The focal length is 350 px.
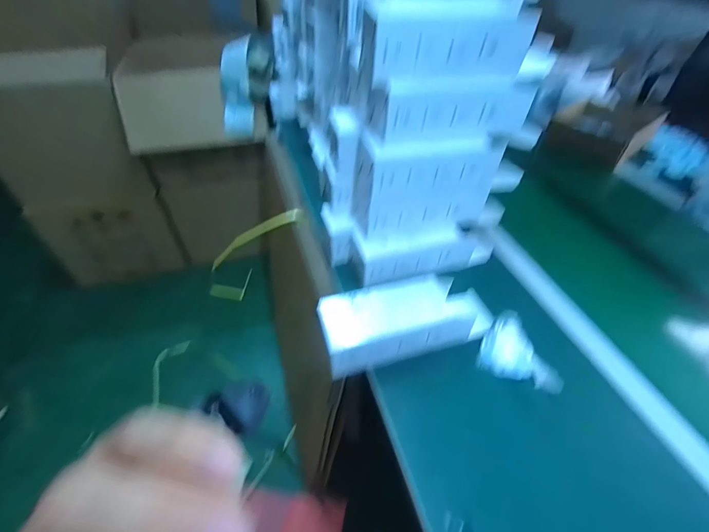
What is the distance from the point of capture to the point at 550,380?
1.424 ft

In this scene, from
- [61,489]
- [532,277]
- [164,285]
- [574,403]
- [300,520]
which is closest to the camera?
[61,489]

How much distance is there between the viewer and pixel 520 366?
45.7 cm

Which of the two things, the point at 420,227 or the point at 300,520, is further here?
the point at 300,520

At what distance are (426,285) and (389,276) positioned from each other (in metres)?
0.08

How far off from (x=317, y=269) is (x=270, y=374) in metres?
0.90

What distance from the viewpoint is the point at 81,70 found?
0.99 metres

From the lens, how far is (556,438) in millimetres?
499

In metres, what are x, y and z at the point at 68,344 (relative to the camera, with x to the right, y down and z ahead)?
(-1.232, 0.340, 1.494)

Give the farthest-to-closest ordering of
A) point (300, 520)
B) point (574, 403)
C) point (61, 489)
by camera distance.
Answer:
point (300, 520) > point (574, 403) > point (61, 489)

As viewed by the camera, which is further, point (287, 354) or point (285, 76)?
point (287, 354)

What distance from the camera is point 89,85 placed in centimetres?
103.0

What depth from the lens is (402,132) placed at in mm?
437

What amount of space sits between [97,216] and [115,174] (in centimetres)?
19.0

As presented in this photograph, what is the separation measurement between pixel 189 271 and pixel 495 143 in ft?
4.94

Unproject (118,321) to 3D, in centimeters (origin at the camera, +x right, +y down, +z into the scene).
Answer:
(-104.7, 24.6, 154.2)

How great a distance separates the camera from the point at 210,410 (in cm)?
21.9

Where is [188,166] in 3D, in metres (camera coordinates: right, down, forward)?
(-0.648, -0.388, 1.352)

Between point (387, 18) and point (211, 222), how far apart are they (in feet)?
4.39

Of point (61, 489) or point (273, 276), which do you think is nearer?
point (61, 489)

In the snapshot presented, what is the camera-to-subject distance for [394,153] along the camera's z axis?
1.473 feet

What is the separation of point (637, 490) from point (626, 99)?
2625 millimetres

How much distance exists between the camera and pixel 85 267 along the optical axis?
1.40 metres
